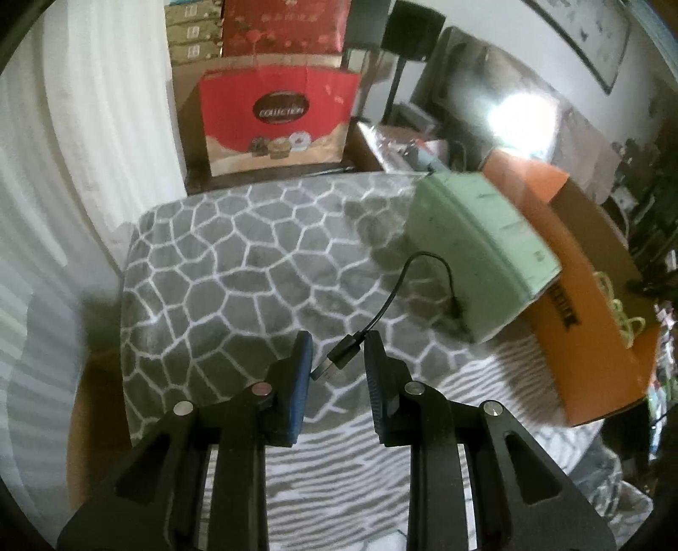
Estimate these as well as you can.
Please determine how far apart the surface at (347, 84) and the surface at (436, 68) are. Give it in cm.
about 69.7 centimeters
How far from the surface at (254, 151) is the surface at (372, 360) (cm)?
about 55.8 centimeters
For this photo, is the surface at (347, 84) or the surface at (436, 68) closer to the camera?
the surface at (347, 84)
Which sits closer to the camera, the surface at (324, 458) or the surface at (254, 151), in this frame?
the surface at (324, 458)
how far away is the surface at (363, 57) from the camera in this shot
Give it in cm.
about 76.1 centimeters
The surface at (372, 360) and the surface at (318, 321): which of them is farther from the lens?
the surface at (318, 321)
